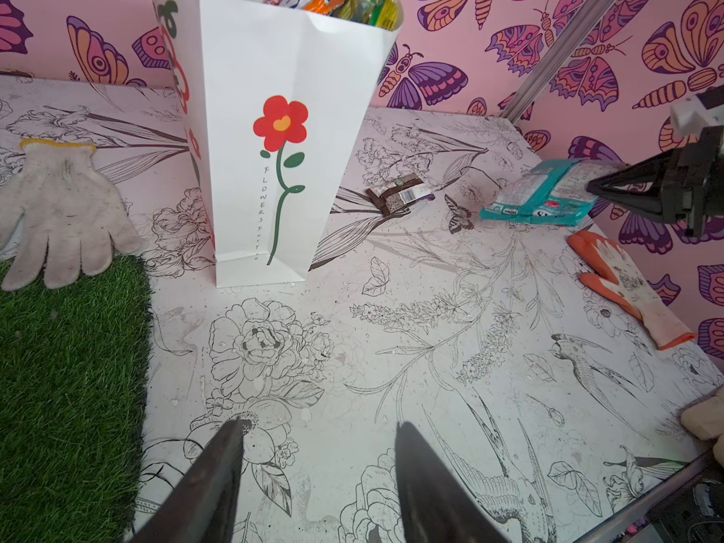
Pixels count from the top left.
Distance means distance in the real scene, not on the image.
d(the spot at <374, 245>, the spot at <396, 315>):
0.107 m.
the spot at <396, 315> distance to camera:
0.418 m.
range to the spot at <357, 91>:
0.206 m.
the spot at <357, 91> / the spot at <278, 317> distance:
0.241 m.
